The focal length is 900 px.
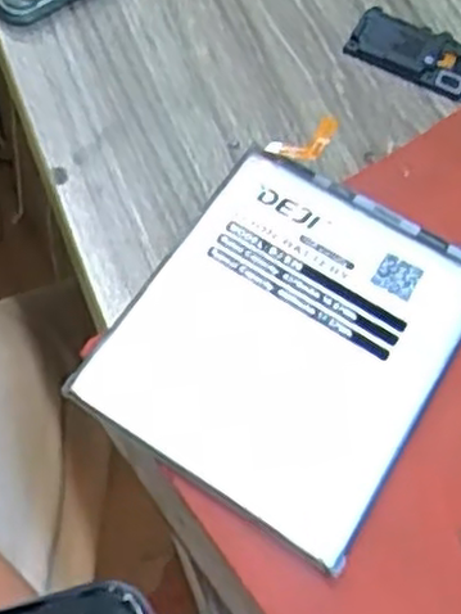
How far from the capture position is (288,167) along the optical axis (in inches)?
8.08

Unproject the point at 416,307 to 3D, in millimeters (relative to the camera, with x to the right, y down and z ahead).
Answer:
(39, 0, 193)

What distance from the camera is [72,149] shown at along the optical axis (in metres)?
0.252

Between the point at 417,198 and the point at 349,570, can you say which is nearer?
the point at 349,570

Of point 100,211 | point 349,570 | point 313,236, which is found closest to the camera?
point 349,570

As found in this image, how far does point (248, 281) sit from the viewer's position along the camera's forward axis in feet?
0.629

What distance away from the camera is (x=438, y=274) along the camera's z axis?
0.196 m

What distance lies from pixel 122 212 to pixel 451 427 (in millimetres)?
108

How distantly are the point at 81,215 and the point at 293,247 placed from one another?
0.076 m

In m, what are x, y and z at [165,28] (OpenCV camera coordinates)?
(-0.020, -0.086, 0.271)

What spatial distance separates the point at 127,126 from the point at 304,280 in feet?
0.304

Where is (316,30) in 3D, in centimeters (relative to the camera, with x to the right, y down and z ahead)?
(2.7, -8.6, 27.7)

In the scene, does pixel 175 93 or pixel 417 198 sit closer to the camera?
pixel 417 198

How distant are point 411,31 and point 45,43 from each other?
4.43 inches

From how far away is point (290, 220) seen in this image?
7.81 inches

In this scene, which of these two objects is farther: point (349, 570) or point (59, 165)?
point (59, 165)

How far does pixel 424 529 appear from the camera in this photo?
7.02 inches

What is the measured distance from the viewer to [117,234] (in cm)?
24.5

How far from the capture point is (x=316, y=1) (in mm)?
282

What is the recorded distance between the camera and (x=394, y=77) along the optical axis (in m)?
0.272

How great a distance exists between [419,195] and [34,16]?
0.134 meters

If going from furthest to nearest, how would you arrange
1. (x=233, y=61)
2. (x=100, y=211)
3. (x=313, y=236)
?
(x=233, y=61), (x=100, y=211), (x=313, y=236)
